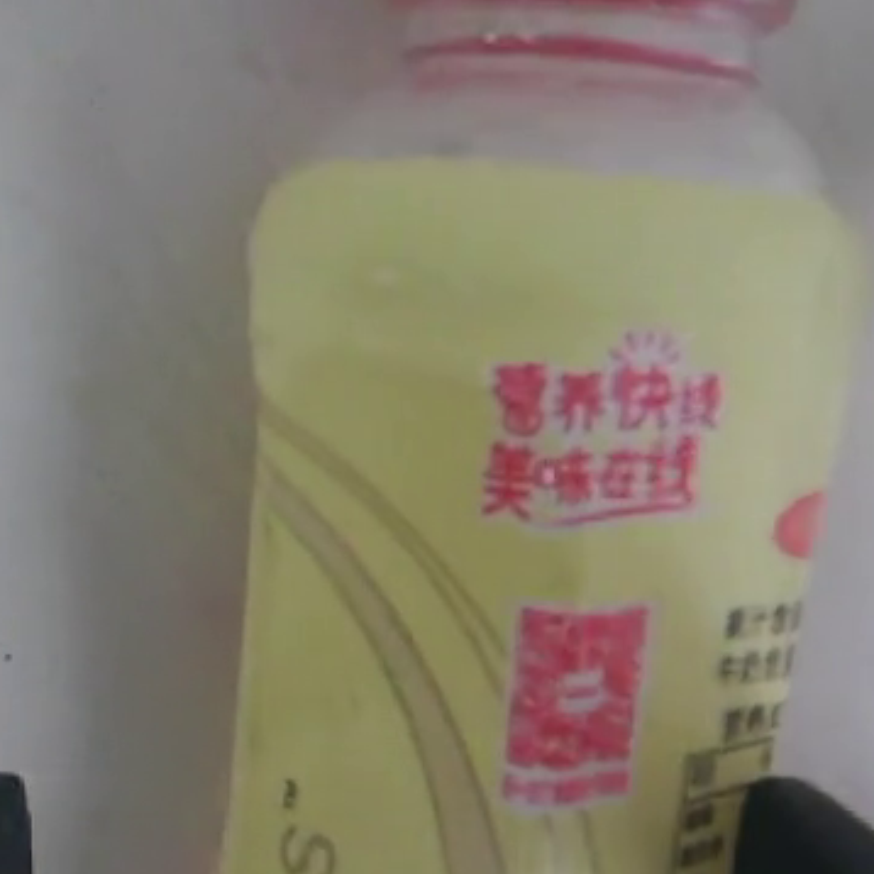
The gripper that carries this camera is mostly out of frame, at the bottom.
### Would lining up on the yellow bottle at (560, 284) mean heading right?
Yes.

